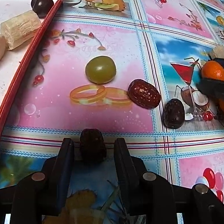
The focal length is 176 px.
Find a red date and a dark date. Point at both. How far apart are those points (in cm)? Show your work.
Red date: pixel (143, 93), depth ≈ 14.1 cm
Dark date: pixel (92, 148), depth ≈ 11.7 cm
Gap in the image plane ≈ 5.7 cm
Depth gap = 14.1 - 11.7 = 2.4 cm
Total distance = √(gap in the image plane² + depth gap²) = √(5.7² + 2.4²) = 6.2 cm
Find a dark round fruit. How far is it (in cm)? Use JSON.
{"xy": [42, 3], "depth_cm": 17.0}
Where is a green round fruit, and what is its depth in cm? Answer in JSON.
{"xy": [101, 69], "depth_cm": 14.4}
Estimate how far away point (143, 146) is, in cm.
13.5
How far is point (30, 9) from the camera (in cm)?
19.0
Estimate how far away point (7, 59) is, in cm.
15.1
